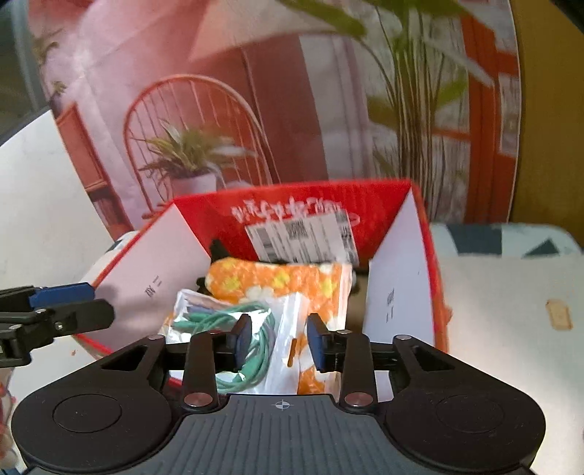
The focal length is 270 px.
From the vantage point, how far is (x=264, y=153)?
1.791ft

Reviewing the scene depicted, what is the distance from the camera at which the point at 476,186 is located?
421 mm

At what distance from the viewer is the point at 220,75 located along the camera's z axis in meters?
0.444

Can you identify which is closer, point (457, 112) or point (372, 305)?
point (372, 305)

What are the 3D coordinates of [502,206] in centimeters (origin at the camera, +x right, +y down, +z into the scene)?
(45.0, -10.0, 41.7)

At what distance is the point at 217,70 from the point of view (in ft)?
1.439

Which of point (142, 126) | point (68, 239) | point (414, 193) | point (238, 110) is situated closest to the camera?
point (414, 193)

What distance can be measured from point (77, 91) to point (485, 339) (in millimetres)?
1050

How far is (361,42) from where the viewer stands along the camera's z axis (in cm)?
33.7

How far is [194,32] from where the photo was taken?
1.264 feet

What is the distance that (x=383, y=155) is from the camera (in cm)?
46.6

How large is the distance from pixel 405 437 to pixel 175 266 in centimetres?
34.7

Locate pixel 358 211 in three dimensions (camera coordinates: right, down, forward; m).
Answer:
(0.084, -0.047, 0.285)

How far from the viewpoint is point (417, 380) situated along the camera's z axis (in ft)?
0.195

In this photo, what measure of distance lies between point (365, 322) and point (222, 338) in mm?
197

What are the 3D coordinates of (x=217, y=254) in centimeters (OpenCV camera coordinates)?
(-8.6, -0.2, 36.5)

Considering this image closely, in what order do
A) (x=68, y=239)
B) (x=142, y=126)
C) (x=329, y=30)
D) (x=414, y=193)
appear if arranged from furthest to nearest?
(x=68, y=239), (x=142, y=126), (x=329, y=30), (x=414, y=193)

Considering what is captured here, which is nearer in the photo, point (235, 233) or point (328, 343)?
point (328, 343)

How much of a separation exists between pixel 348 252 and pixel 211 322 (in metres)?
0.176

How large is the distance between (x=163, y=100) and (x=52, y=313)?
568mm

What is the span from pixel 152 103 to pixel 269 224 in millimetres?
471

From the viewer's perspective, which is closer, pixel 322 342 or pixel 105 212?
pixel 322 342

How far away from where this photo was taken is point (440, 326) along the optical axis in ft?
0.415
